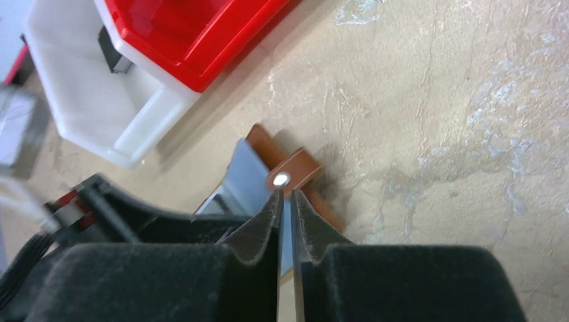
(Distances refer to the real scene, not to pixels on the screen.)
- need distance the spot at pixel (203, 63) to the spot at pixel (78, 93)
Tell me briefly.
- 15.5 cm
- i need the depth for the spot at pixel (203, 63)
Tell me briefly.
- Around 22.3 cm.
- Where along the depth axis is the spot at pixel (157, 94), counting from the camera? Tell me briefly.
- 24.1 cm.
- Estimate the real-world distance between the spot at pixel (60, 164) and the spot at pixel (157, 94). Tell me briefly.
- It's about 30.2 cm.
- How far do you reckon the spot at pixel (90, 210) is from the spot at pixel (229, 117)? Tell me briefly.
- Estimated: 14.0 cm.
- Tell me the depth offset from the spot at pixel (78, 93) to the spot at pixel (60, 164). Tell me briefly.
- Just about 14.3 cm.
